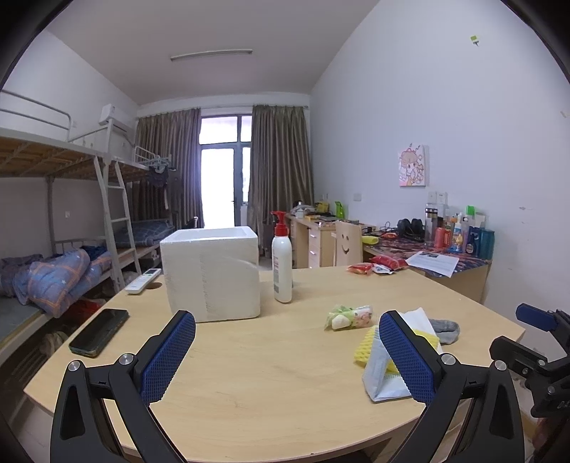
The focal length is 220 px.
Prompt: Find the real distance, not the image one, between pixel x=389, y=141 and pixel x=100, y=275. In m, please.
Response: 2.64m

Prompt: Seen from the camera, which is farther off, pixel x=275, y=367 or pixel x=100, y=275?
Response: pixel x=100, y=275

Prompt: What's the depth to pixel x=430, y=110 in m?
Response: 1.01m

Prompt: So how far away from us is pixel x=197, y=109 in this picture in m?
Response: 3.17m

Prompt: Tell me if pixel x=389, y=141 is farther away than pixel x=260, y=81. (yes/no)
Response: no

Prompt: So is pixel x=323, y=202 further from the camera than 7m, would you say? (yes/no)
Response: no

